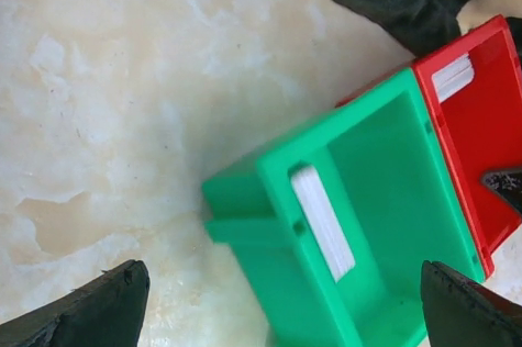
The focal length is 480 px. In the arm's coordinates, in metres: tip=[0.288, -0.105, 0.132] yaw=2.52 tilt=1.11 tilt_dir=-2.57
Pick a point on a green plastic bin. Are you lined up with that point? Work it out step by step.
Green plastic bin: at (347, 322)
Where the gripper would land if lowered straight down: (145, 270)
Gap right in the picture ≈ 0.073 m
Gap up in the picture ≈ -0.025 m
Picture right, in the arm's axes = (cos(yaw), sin(yaw)) = (cos(2.52), sin(2.52)) = (-0.813, 0.582)
Picture up, in the arm's axes = (-sin(yaw), cos(yaw)) = (-0.582, -0.813)
Move = gap right · picture right + gap up · picture up = 0.073 · (-0.813, 0.582) + (-0.025) · (-0.582, -0.813) = (-0.045, 0.063) m
New position = tip + move = (0.288, -0.105) + (-0.045, 0.063) = (0.243, -0.042) m
Length of the move = √((-0.045)² + 0.063²) = 0.077 m
Lined up (within 0.02 m)? 0.077 ≥ 0.02, so no
